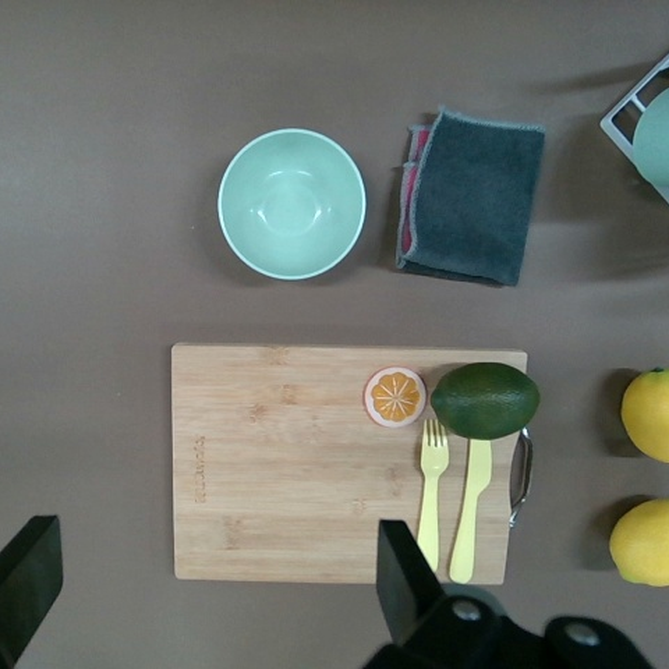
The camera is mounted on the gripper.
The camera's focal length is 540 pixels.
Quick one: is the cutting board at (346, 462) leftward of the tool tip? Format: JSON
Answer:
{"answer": false}
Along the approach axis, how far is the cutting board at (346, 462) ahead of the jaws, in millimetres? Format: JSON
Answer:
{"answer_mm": 341}
